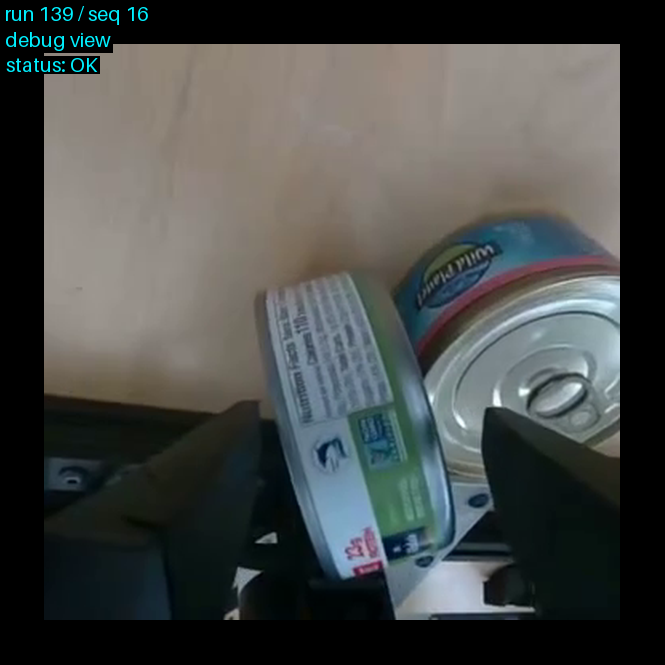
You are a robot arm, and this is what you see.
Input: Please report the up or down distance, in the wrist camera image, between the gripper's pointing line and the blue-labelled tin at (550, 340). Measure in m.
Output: up: 0.002
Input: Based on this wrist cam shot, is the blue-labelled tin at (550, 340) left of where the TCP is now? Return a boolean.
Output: False
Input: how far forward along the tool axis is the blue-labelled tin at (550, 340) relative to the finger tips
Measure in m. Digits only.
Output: 0.042
